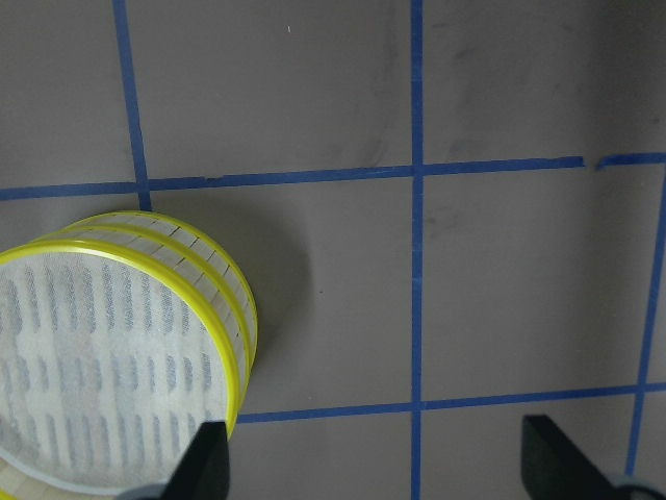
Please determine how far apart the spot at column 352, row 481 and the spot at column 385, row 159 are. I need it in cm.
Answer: 33.7 centimeters
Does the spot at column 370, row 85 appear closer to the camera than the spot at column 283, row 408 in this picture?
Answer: Yep
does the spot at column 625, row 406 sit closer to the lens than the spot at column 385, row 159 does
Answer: Nope
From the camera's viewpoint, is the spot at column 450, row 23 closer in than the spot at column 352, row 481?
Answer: Yep
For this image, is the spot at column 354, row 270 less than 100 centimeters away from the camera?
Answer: Yep
